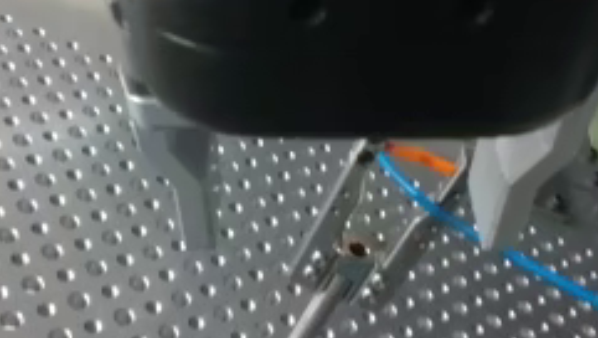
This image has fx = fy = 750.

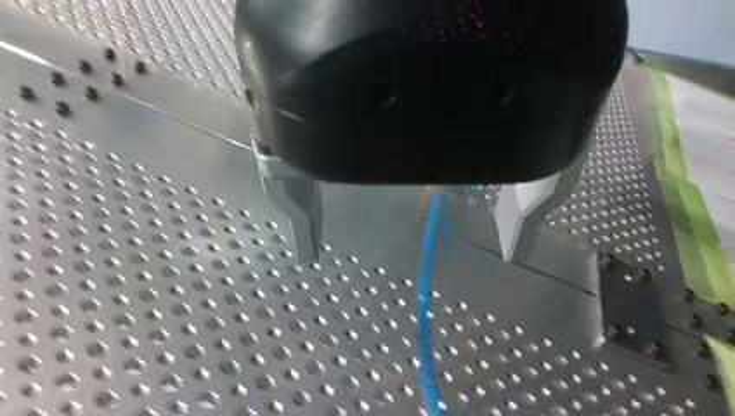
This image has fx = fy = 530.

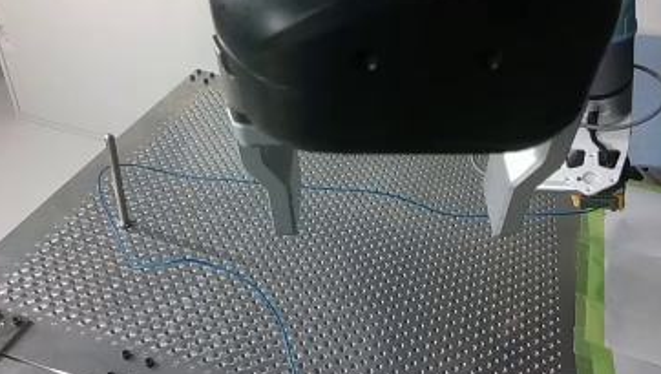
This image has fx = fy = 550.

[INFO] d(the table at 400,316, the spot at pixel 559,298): 24.6 cm
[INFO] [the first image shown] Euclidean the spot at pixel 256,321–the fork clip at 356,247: 13.4 cm
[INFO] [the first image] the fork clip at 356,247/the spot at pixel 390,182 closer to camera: The fork clip at 356,247
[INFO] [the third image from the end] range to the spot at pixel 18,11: 44.7 cm
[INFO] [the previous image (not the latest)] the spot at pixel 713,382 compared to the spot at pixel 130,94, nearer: The spot at pixel 713,382
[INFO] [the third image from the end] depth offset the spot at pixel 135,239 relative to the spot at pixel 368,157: 15.5 cm
